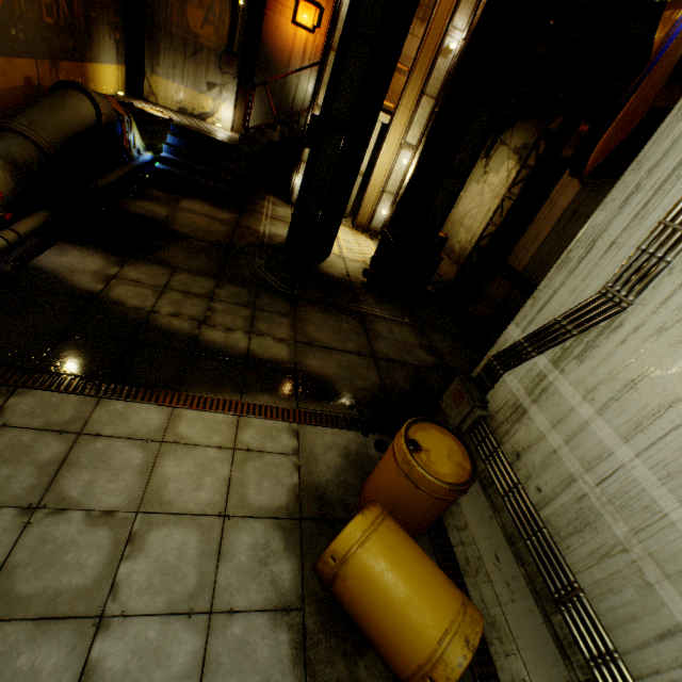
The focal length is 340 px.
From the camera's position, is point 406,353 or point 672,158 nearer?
point 672,158

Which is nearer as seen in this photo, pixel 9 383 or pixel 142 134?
pixel 9 383

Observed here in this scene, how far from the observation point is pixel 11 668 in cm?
214

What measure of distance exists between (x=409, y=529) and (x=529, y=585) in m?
1.28

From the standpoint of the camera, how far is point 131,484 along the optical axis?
10.5 feet

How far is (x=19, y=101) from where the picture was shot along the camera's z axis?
6926 millimetres

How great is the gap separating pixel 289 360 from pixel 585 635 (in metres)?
4.37

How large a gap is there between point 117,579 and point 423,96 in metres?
13.1

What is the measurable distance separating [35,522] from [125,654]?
1258 millimetres

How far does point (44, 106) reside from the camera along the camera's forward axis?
6203 millimetres

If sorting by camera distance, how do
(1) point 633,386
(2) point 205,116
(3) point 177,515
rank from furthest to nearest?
1. (2) point 205,116
2. (3) point 177,515
3. (1) point 633,386

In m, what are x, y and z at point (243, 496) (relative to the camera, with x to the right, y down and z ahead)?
(-0.99, 1.58, 3.48)

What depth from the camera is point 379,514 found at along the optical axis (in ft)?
9.79

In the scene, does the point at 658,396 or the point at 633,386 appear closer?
the point at 658,396

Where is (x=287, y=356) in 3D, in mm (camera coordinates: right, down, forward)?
(-862, 247, 5461)

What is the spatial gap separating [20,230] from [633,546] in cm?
822

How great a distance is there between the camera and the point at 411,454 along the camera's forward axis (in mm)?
3109

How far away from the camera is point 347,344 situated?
633 centimetres

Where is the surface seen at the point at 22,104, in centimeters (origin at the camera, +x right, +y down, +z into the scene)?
(-656, -486, 703)

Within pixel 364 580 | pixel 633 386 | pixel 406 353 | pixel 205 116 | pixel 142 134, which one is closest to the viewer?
pixel 364 580

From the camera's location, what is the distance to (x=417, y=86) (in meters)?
10.4

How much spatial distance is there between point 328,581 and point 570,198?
9.07 metres

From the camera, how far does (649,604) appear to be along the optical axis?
2.45 meters
